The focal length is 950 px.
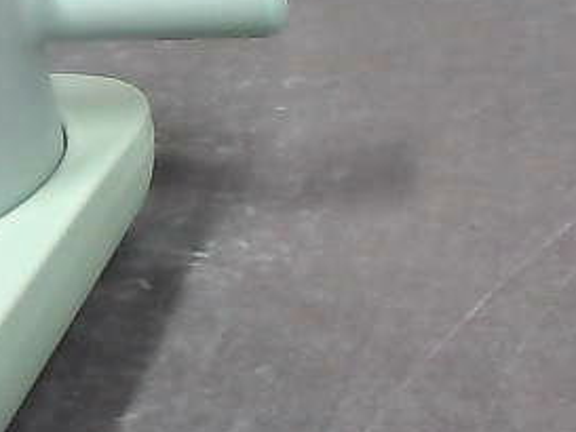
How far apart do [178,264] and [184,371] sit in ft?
0.226

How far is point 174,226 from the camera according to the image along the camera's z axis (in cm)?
41.5

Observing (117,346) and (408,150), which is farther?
(408,150)

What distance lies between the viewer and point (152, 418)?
31.1cm

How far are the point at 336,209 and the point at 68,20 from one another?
5.54 inches

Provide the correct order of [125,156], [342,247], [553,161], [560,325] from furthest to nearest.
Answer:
[553,161], [342,247], [125,156], [560,325]

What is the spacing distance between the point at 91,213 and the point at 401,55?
0.285 metres

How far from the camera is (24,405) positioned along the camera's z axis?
32.4 centimetres

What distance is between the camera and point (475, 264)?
368 millimetres

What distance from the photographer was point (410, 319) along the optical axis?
0.343 meters

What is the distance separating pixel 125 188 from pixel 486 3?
0.360 metres

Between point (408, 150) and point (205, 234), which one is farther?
point (408, 150)

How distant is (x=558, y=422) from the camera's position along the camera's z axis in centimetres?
28.8

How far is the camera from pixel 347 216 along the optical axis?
0.411 metres

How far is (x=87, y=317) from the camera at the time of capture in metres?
0.365

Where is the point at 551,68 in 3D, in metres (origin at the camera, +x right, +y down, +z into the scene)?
(0.149, -0.085, 0.532)

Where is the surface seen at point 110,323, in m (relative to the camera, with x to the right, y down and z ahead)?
(-0.063, 0.039, 0.359)

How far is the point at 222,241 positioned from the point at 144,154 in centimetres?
4.9

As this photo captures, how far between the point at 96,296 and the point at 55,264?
72mm

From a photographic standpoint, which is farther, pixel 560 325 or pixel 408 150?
pixel 408 150

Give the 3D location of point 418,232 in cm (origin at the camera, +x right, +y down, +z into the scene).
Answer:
(5.4, 0.7, 39.3)

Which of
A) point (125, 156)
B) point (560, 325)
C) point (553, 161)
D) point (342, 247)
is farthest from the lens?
point (553, 161)

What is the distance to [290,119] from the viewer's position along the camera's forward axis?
50.1 centimetres
